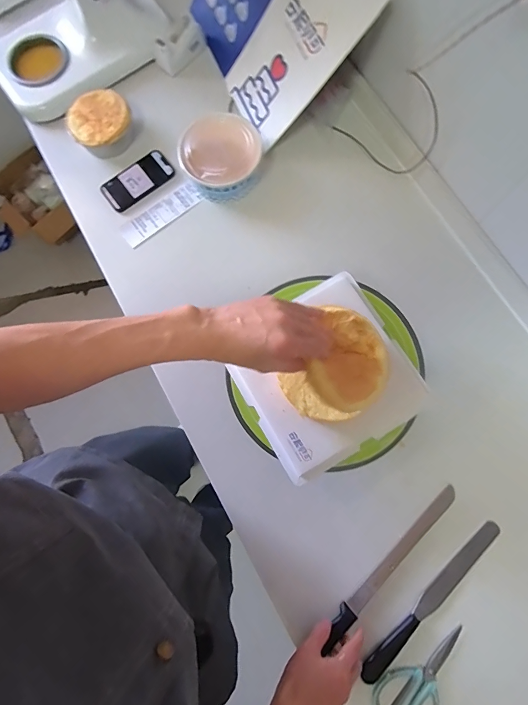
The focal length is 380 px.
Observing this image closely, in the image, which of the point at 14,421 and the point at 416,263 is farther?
the point at 14,421

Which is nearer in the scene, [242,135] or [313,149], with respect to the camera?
[242,135]

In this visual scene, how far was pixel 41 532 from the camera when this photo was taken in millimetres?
277

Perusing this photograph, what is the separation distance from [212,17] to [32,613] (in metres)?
1.086

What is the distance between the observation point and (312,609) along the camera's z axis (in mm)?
607

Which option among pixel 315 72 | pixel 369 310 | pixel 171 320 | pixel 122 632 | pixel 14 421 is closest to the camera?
pixel 122 632

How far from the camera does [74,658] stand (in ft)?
0.777

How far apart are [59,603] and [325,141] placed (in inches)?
33.43

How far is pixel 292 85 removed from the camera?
722 millimetres

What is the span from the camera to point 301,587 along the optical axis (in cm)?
62.3

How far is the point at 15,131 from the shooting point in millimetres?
1443

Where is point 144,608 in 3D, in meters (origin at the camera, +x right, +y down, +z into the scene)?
(-0.093, 0.200, 0.295)

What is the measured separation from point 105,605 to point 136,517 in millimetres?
187

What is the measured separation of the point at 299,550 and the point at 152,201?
0.728 meters

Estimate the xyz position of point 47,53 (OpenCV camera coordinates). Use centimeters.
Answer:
(-47.3, -65.3, 82.4)

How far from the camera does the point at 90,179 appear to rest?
0.780 metres

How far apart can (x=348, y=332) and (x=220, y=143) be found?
18.62 inches

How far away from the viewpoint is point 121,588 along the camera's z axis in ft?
0.963

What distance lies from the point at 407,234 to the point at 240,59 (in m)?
0.513

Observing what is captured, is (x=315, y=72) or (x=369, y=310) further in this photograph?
(x=315, y=72)

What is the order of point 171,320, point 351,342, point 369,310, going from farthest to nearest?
point 369,310 > point 351,342 > point 171,320

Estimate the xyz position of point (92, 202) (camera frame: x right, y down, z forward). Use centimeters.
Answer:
(-34.9, -30.6, 77.0)

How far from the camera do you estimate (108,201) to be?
0.775 m
